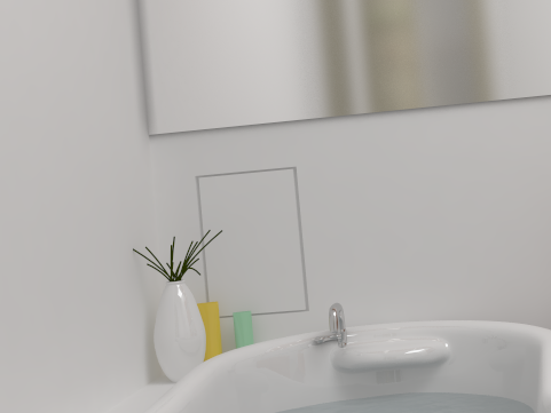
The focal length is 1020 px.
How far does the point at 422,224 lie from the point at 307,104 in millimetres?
382

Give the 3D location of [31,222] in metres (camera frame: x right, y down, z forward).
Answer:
(-0.41, 0.03, 1.78)

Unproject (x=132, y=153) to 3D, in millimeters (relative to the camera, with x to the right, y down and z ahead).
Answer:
(-318, -119, 2299)

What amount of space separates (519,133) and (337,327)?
1.99 ft

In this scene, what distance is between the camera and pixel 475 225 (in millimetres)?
2285

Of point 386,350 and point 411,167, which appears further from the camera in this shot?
point 411,167

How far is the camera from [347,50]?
2321 millimetres

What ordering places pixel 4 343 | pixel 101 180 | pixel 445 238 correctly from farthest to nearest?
pixel 445 238
pixel 101 180
pixel 4 343

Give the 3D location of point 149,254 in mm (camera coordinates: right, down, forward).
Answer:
(-285, 108, 2363)

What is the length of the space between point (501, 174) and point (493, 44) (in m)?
0.30

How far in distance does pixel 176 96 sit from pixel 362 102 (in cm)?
44

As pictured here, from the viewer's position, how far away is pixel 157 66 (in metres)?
2.41

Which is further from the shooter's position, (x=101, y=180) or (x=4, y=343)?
(x=101, y=180)

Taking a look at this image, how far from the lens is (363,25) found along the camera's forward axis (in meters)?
2.31

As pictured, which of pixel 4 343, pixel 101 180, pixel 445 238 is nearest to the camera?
pixel 4 343

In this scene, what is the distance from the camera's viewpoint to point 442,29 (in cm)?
227

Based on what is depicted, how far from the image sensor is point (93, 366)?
1997 millimetres

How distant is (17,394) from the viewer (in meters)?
1.69

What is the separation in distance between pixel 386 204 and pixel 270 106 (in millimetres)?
351

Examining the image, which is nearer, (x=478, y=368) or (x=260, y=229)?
(x=478, y=368)

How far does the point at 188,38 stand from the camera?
2393mm

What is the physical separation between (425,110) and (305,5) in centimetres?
37

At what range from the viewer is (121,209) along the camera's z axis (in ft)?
7.25
